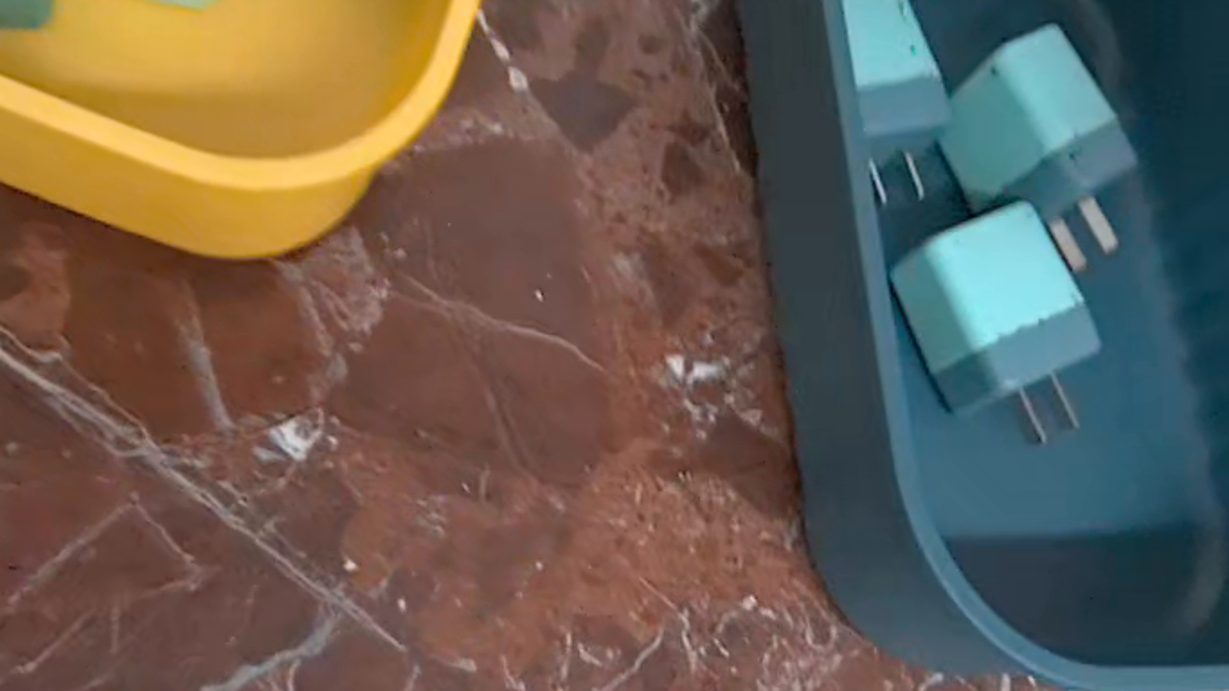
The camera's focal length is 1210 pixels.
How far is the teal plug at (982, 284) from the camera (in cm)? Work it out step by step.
Real span ≈ 4.8 cm
Opposite edges: (954, 225), (1034, 393)
Span in pixels = √((1034 − 954)² + (393 − 225)²) = 186 px
Depth = focal length × real span / span in pixels = 1210 × 4.8 / 186 = 31.2 cm
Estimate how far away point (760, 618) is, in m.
0.32
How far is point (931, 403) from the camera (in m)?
0.35
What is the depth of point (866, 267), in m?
0.28
